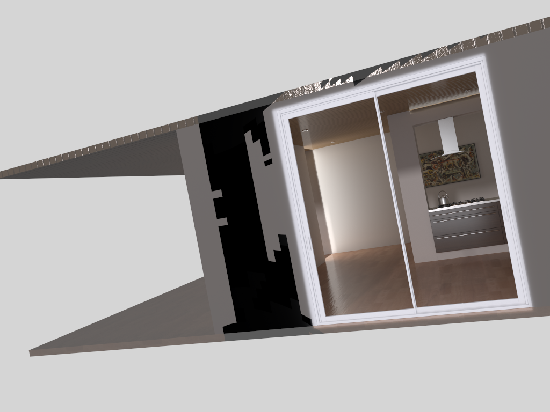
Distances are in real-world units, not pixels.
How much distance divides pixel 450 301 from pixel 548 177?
1807 millimetres

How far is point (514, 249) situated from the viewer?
16.1 ft

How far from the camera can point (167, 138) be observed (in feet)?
21.9

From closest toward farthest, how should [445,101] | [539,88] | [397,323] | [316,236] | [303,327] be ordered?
[539,88] → [397,323] → [303,327] → [445,101] → [316,236]

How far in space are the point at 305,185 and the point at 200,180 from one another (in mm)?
4782

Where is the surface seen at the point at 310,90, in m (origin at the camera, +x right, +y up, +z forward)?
(0.41, 1.33, 5.49)

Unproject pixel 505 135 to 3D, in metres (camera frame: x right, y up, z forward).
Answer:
(2.32, 0.71, 4.80)

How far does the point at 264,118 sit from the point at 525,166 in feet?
9.43

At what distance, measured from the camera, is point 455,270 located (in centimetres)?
733

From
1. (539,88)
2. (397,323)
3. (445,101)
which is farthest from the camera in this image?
(445,101)

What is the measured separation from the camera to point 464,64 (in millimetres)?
4894

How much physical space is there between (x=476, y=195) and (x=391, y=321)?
6576 millimetres

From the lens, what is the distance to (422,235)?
8485 mm

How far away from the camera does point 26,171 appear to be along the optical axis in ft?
23.7

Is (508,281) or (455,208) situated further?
(455,208)

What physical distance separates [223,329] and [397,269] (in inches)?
140

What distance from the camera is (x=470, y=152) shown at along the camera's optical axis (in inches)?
425

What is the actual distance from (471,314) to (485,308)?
16 centimetres

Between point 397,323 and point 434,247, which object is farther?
point 434,247

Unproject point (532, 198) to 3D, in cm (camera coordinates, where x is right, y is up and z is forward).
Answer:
(257, 8, 475)

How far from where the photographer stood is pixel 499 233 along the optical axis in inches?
314

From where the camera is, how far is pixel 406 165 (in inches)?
335

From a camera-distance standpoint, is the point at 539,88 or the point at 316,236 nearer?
the point at 539,88
